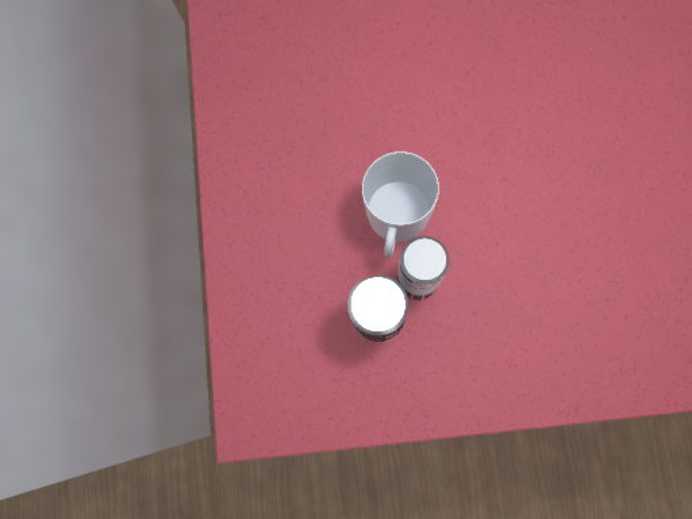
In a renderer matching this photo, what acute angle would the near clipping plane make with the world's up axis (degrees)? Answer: ~78°.
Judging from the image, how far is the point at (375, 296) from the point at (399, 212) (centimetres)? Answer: ~17 cm.
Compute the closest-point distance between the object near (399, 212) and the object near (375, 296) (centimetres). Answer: ~3 cm.
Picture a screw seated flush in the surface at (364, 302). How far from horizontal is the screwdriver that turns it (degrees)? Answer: ~90°.
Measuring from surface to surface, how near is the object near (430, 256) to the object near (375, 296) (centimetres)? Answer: ~1 cm.
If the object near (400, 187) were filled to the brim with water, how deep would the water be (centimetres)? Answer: ~9 cm.
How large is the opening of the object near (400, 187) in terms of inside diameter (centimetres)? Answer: ~9 cm.
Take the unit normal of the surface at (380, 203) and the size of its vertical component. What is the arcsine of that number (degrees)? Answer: ~90°.
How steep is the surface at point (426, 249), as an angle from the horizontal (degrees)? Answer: ~0°.
